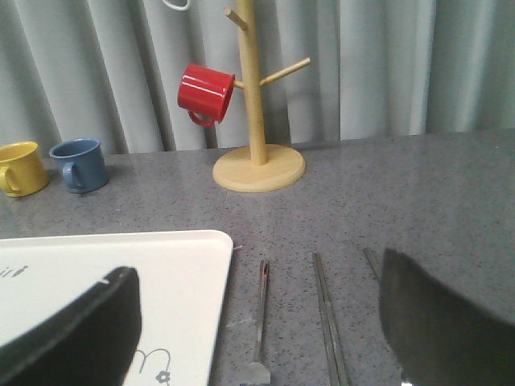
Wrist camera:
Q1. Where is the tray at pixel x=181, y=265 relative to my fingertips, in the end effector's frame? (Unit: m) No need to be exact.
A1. Left: 0.09 m; down: 0.17 m; forward: 0.29 m

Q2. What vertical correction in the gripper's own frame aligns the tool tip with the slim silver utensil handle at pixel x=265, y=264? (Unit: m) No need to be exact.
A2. Down: 0.16 m

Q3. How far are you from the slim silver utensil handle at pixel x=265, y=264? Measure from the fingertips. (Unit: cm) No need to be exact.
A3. 32 cm

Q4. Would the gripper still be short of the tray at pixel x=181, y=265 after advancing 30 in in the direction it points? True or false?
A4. False

